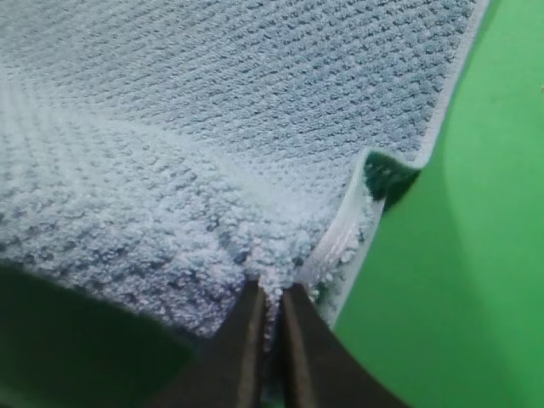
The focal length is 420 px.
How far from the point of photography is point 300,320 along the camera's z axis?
9.3cm

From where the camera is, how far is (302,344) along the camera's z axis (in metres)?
0.084

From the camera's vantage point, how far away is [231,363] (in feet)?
0.253

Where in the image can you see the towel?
(213, 110)

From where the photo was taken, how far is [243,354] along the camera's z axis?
0.263 ft

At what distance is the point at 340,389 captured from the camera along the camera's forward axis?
6.9 centimetres

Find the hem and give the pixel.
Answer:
(341, 234)

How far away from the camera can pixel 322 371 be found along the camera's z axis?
0.246 feet

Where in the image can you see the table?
(475,212)
